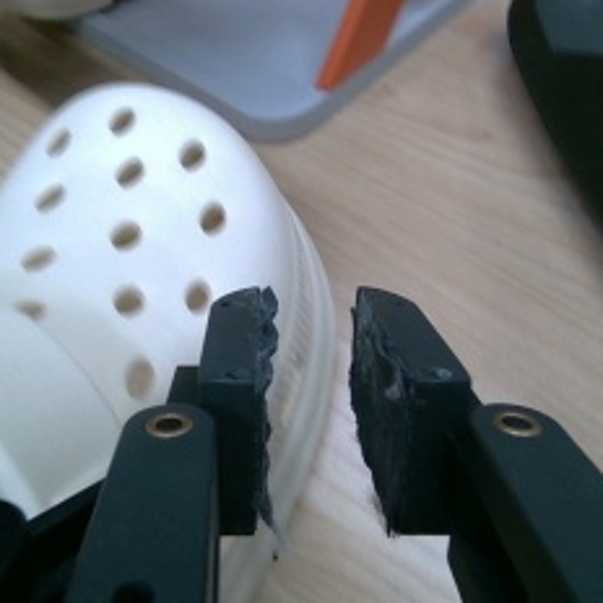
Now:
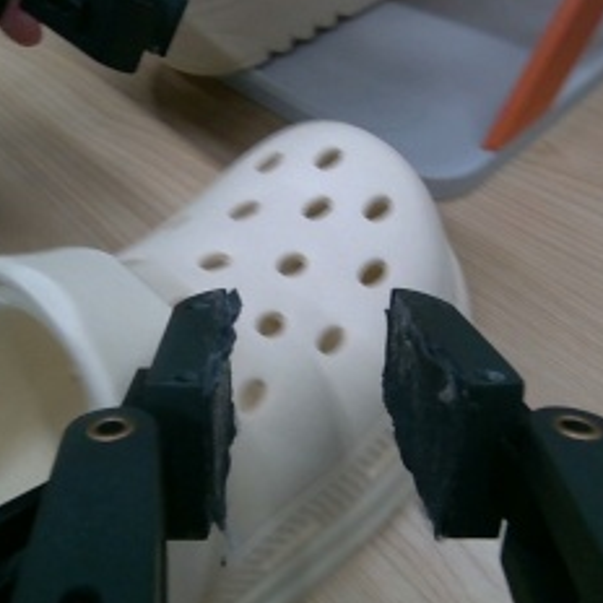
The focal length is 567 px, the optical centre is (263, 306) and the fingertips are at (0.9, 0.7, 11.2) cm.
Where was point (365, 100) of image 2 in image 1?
[205, 42]
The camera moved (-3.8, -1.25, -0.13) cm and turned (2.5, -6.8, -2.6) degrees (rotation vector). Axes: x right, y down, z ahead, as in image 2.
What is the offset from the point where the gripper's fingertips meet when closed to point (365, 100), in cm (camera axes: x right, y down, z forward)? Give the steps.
Same point in image 1: (205, 42)
Lens distortion: small
Corrected for the turn = (205, 42) rotated by (-2.5, 6.8, 2.6) degrees = (284, 72)
Parallax in x = 284 - 365 = -81 px
Pixels from centre = 284 - 263 = 21 px
Depth = (focal length * move right - pixels from centre * move ahead) / parallax = (567 * (-3.8) - 21 * (-0.13)) / (-81) = (-2154.6 - (-2.73)) / (-81) = -2151.87 / (-81) = 26.6 cm
Right of the camera = (x - centre x) * depth / focal length = (365 - 263) * 26.6 / 567 = 4.8 cm
Down from the camera = (y - centre y) * depth / focal length = (100 - 306) * 26.6 / 567 = -9.7 cm
From the fingertips = (right, down, depth) - fingertips = (4.8, -9.7, 26.6) - (0.9, 0.7, 11.2) = (3.9, -10.4, 15.4) cm
Between the fingers? no
